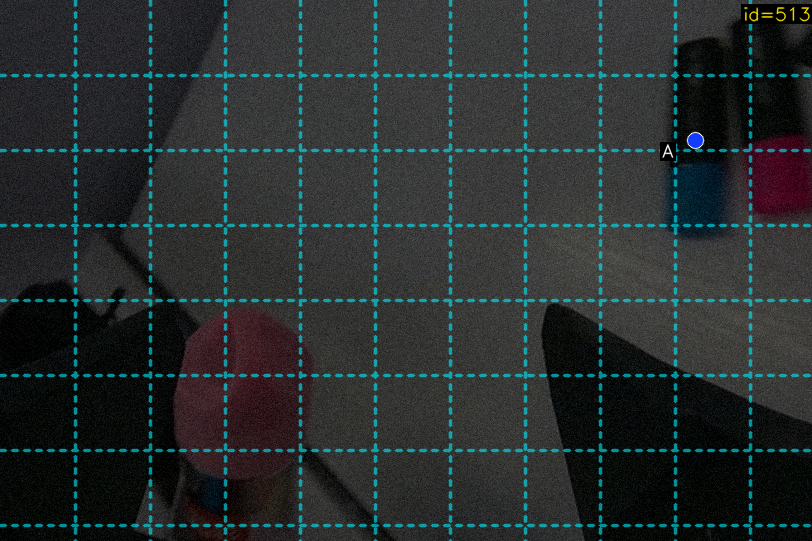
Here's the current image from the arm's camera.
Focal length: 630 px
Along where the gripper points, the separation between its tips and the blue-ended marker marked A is 16 cm.
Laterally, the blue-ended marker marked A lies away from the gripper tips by 16 cm to the right.
